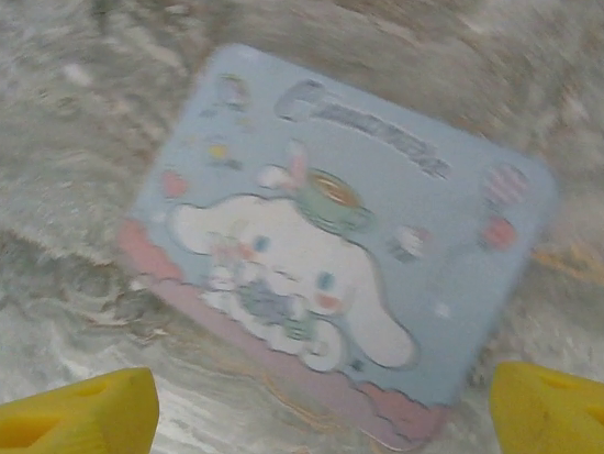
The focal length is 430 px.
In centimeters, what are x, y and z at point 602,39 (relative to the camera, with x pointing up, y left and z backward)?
(10.7, -17.1, -23.4)

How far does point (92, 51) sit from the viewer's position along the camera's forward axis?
1.130ft

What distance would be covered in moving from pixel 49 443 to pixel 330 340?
0.418 feet

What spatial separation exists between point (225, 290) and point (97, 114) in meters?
0.216

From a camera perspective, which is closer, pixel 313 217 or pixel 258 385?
pixel 313 217

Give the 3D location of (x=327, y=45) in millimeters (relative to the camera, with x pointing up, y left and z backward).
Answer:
(121, -17, -284)

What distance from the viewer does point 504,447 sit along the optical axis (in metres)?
0.086

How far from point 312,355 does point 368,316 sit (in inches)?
1.16

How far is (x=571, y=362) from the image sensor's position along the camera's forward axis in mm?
216

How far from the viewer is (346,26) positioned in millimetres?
282

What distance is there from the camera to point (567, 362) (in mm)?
216

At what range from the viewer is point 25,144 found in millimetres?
350

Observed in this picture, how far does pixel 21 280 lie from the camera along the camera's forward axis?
33.0 centimetres

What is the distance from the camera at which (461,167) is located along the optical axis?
6.86 inches

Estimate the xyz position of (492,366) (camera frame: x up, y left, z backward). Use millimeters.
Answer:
(-75, -103, -227)

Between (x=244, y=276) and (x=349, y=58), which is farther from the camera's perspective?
(x=349, y=58)

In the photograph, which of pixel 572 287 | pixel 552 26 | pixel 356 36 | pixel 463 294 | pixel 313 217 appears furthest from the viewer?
pixel 356 36

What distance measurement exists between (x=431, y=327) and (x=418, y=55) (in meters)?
0.177

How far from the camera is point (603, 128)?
0.745ft

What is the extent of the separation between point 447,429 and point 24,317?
0.303 metres

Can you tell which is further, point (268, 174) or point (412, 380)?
point (268, 174)

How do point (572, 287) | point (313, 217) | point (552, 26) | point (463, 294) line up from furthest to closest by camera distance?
point (552, 26)
point (572, 287)
point (313, 217)
point (463, 294)

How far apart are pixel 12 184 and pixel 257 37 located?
22.7 cm
